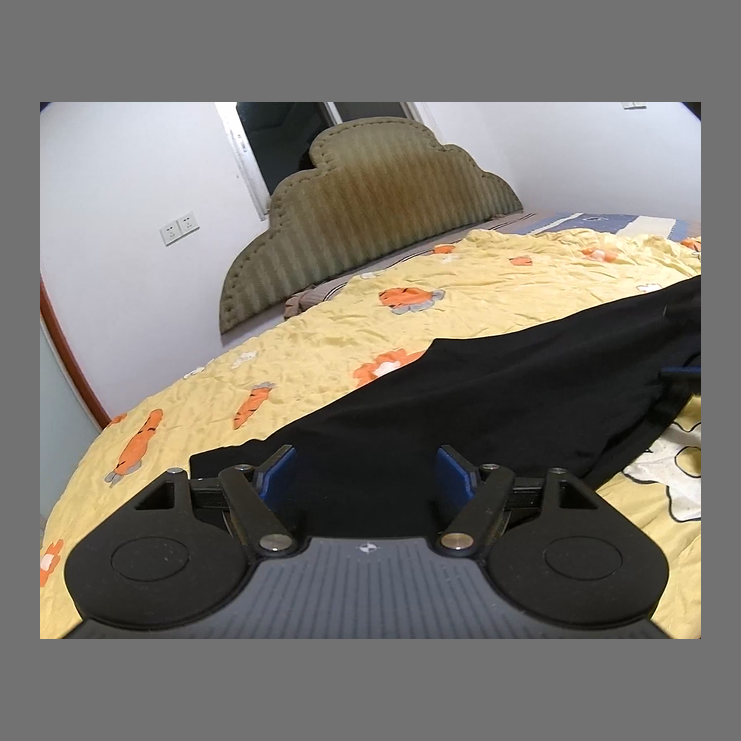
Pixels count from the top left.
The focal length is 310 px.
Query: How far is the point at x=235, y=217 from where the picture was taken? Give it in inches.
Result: approx. 44.8 inches
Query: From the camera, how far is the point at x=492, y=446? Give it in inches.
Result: approx. 7.5 inches
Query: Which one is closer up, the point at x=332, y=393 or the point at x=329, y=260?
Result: the point at x=332, y=393
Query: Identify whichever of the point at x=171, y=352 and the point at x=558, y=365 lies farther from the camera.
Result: the point at x=171, y=352
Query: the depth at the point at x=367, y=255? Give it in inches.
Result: approx. 56.1 inches
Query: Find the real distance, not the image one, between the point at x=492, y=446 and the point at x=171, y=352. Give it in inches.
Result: approx. 53.8 inches
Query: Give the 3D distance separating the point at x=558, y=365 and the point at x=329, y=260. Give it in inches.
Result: approx. 50.7 inches
